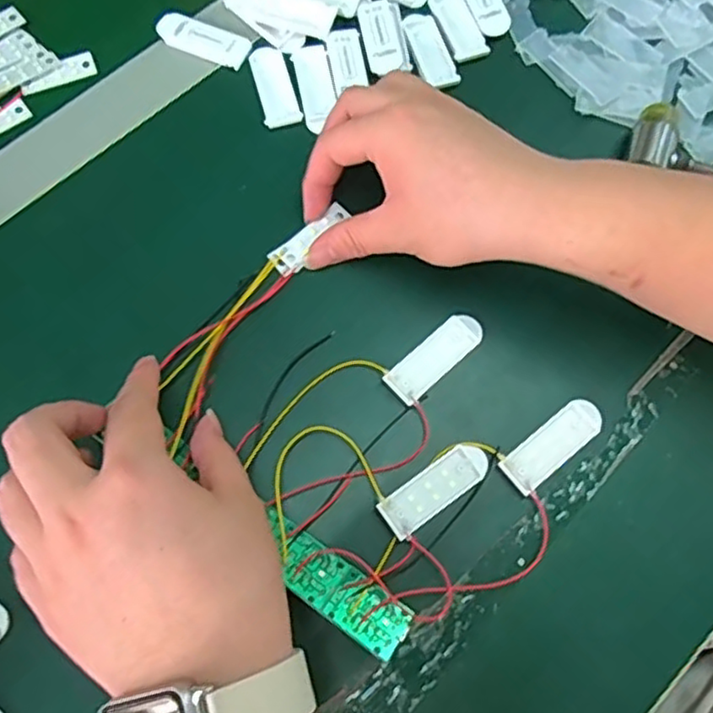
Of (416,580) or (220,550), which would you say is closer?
(220,550)

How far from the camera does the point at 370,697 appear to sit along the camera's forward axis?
0.29m

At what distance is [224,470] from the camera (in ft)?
0.94

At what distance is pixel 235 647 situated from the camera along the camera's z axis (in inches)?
9.01

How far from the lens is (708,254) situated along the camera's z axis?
265 millimetres

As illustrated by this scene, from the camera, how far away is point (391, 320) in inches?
13.49

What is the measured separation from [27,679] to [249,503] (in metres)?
0.13

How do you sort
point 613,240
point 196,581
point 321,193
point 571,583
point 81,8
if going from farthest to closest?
point 81,8 → point 321,193 → point 571,583 → point 613,240 → point 196,581

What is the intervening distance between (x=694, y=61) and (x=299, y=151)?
0.25 m

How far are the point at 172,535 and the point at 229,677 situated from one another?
52 millimetres

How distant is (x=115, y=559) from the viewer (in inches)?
9.10

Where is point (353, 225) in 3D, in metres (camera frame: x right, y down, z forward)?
(-0.002, -0.067, 0.334)

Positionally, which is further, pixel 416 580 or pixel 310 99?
pixel 310 99

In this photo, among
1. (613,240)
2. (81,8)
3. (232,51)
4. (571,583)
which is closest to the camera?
(613,240)

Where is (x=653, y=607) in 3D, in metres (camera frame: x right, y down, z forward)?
(0.137, 0.116, 0.301)

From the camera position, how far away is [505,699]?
290mm

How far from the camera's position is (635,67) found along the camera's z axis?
0.39 meters

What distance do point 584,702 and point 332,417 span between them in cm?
17.0

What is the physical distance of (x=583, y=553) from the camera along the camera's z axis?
12.21 inches

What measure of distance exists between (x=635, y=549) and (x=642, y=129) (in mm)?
224

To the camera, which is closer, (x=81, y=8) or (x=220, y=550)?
(x=220, y=550)

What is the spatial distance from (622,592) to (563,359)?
0.12 meters

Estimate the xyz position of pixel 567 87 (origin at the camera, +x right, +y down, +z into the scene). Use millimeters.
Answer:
(126, -160, 386)
